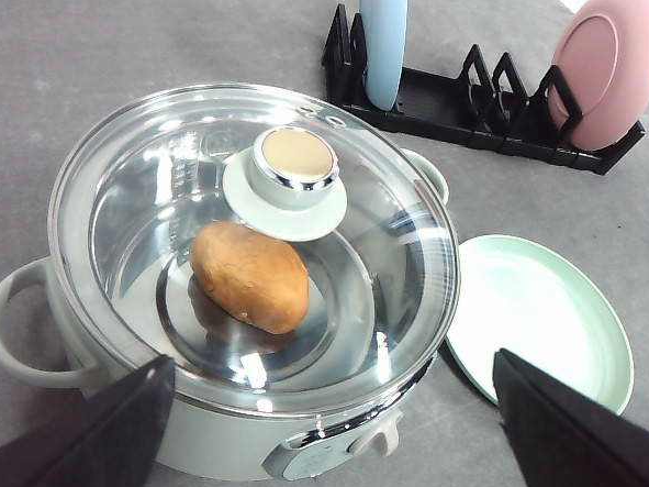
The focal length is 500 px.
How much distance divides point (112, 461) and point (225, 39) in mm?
633

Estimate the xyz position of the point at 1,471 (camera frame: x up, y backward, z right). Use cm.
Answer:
(-3.4, -7.6, -4.8)

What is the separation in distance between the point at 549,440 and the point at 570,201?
2.009 ft

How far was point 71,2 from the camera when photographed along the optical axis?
60.6 cm

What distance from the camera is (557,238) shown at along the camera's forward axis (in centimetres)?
58.9

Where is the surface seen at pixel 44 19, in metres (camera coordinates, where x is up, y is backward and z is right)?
(0.253, -0.575, -0.315)

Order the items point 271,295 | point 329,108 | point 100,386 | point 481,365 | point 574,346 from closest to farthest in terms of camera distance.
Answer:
point 100,386, point 271,295, point 329,108, point 481,365, point 574,346

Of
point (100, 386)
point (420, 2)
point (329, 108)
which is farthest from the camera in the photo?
point (420, 2)

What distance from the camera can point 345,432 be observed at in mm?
263

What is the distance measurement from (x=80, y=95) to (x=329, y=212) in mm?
375

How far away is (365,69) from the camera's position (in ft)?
1.83

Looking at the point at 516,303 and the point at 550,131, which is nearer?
the point at 516,303

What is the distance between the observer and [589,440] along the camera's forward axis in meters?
0.08

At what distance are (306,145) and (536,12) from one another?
911mm

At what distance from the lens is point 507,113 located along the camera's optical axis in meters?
0.69

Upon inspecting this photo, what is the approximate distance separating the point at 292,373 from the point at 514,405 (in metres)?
0.27

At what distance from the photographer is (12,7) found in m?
0.57

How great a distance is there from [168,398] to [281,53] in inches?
24.04

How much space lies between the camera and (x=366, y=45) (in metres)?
0.55

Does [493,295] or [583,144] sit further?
[583,144]

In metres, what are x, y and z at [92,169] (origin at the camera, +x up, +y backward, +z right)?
(0.043, -0.299, -0.136)

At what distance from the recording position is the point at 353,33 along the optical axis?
58.8 centimetres
